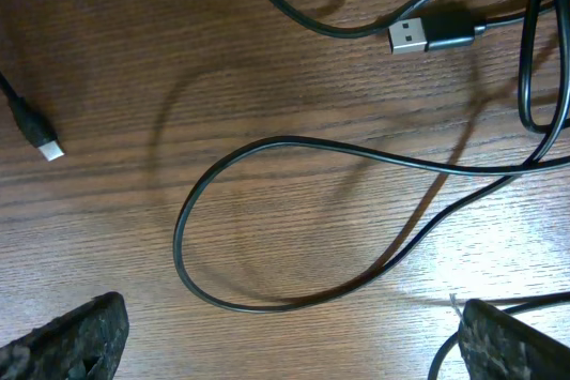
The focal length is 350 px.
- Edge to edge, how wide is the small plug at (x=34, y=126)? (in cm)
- 1.2 cm.
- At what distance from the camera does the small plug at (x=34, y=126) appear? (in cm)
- 15.0 cm.
